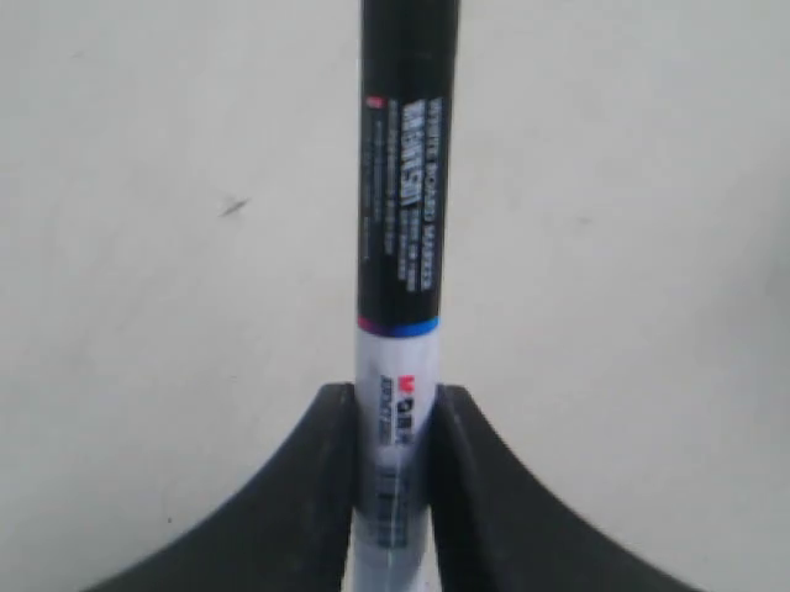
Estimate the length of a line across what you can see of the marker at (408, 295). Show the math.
Physical size ≈ 1.3 cm
Edges: (358, 295), (438, 296)
Size in pixels = sqrt((438 - 358)^2 + (296 - 295)^2) = 80 px
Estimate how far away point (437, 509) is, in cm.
10.2
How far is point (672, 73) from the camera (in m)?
0.155
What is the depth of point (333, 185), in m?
0.175
